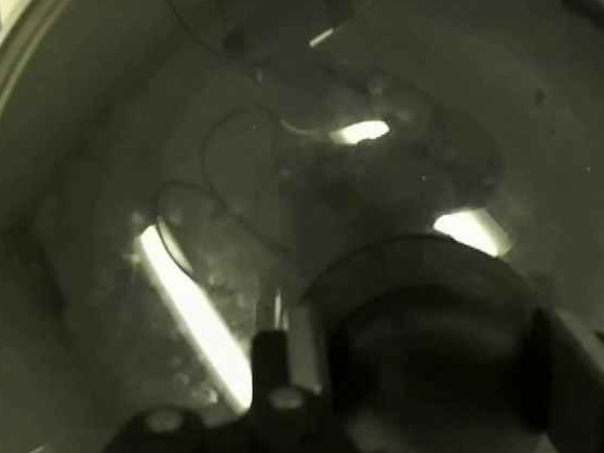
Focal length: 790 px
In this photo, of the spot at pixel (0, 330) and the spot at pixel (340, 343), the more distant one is the spot at pixel (0, 330).
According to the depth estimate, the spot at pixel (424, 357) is 6.1in from the camera.
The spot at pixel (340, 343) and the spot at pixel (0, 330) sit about 4.5in from each other.
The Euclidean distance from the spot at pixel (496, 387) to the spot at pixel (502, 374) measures 0.1in.
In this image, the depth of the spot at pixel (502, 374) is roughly 6.2in.
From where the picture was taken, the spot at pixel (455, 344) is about 6.1in away.
